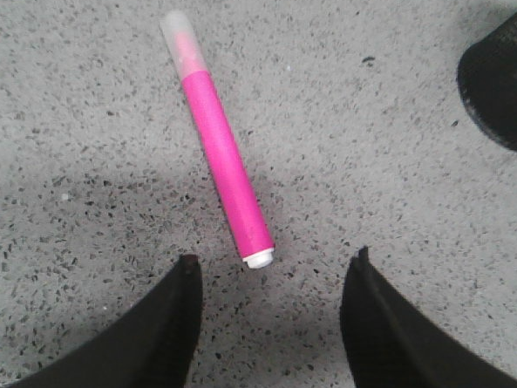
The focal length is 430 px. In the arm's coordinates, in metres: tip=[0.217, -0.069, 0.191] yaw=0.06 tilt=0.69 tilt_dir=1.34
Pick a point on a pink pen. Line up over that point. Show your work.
Pink pen: at (254, 241)
Where the gripper would land: (224, 290)
Gap right in the picture ≈ 0.010 m
Gap up in the picture ≈ 0.021 m
Picture right, in the arm's axes = (cos(yaw), sin(yaw)) = (cos(0.06), sin(0.06)) = (0.998, 0.060)
Picture up, in the arm's axes = (-sin(yaw), cos(yaw)) = (-0.060, 0.998)
Move = gap right * picture right + gap up * picture up = 0.010 * (0.998, 0.060) + 0.021 * (-0.060, 0.998) = (0.009, 0.022) m
Goal = tip + move = (0.217, -0.069) + (0.009, 0.022) = (0.226, -0.047) m
Distance to move = sqrt(0.009^2 + 0.022^2) = 0.024 m
Lined up before moving (within 0.02 m)? 0.024 >= 0.02, so no
